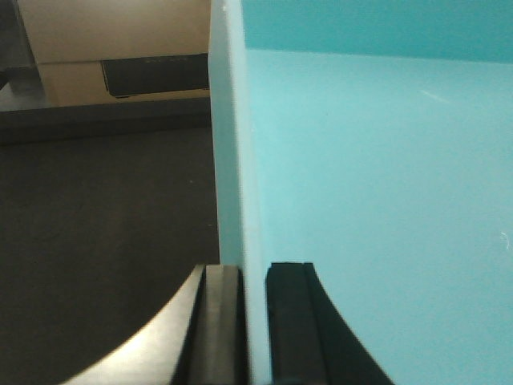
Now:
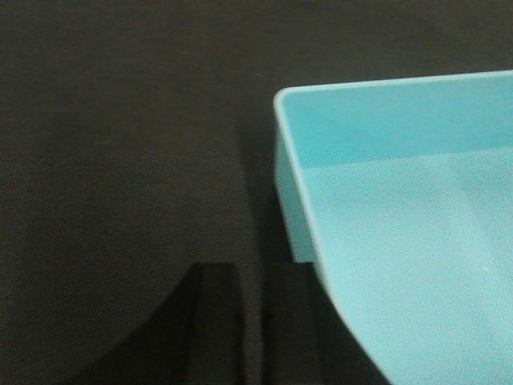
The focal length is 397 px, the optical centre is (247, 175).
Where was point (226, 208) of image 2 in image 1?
out of view
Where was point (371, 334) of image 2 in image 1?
out of view
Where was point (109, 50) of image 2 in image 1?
[98, 324]
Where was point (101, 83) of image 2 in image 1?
[91, 355]
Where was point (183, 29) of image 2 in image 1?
[154, 295]
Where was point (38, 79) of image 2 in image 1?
[43, 359]
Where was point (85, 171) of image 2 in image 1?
out of view
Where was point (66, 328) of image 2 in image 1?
out of view
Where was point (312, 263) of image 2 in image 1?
on the gripper
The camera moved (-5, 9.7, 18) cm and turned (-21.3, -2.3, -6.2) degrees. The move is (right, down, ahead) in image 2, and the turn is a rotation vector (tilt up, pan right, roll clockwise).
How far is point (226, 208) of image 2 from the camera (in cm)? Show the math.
Match in image 1: out of view, so can't triangulate
Estimated depth ≈ 34.0 cm
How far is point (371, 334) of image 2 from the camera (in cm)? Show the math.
Match in image 1: out of view, so can't triangulate
Estimated depth ≈ 30.3 cm
